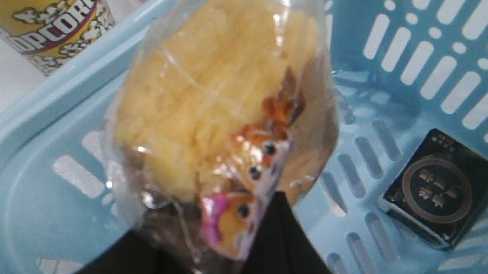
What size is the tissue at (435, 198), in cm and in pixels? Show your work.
True size ~ 7.4 cm
Opposite edges: (413, 230), (471, 150)
Size in the image = sqrt((471 - 413)**2 + (230 - 150)**2) = 99 px
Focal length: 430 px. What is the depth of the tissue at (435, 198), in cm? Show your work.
Distance = focal length * true size / size in the image = 430 * 7.4 / 99 = 32.1 cm
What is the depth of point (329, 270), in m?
0.083
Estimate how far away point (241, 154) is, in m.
0.087
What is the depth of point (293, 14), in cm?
12.4
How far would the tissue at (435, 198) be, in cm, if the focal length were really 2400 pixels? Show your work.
Distance = focal length * true size / size in the image = 2400 * 7.4 / 99 = 179.4 cm
